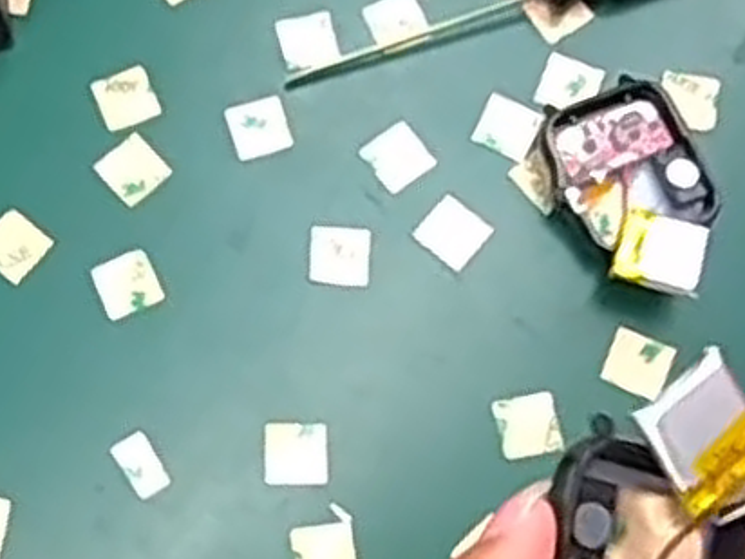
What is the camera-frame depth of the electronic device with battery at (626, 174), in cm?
32.6
